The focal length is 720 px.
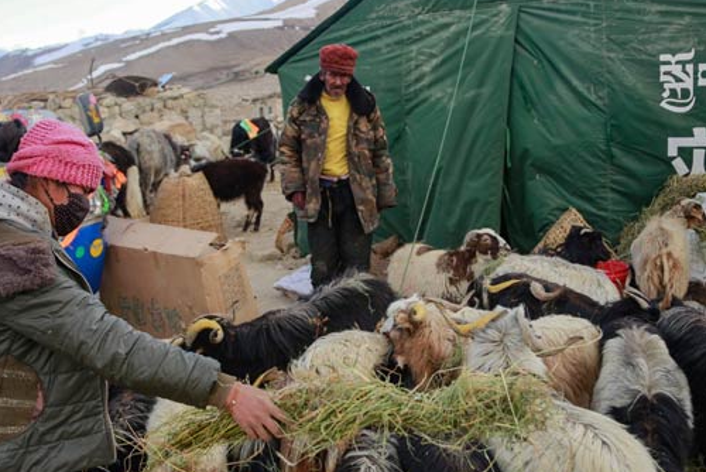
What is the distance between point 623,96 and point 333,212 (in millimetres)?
3009

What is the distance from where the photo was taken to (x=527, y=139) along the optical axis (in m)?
7.36

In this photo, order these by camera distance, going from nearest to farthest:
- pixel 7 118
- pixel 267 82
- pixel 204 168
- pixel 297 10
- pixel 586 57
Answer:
1. pixel 7 118
2. pixel 586 57
3. pixel 204 168
4. pixel 267 82
5. pixel 297 10

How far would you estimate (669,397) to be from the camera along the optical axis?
3.54m

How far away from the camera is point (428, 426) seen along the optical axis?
2.97 metres

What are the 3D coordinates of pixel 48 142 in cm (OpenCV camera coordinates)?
(-93, -29, 210)

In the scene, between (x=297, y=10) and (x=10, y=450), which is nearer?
(x=10, y=450)

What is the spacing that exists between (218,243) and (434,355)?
2184 millimetres

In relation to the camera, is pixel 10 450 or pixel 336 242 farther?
pixel 336 242

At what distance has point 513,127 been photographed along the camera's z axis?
746 centimetres

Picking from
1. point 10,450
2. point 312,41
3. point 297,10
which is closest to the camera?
point 10,450

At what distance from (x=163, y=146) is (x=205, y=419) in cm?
969

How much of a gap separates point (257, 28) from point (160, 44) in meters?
8.21

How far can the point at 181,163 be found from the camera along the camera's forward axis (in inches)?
500

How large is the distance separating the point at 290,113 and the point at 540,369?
9.97 feet

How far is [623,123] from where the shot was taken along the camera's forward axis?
6.90 meters

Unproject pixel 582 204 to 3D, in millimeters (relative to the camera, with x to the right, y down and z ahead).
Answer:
(2219, -324, 7235)

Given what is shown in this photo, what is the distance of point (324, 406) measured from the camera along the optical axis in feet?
9.64

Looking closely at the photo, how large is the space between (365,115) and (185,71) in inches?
1734

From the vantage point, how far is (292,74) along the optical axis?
8.66 m

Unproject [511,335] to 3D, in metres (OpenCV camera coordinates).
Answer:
(0.79, 0.49, 3.74)

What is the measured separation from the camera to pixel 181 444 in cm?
291
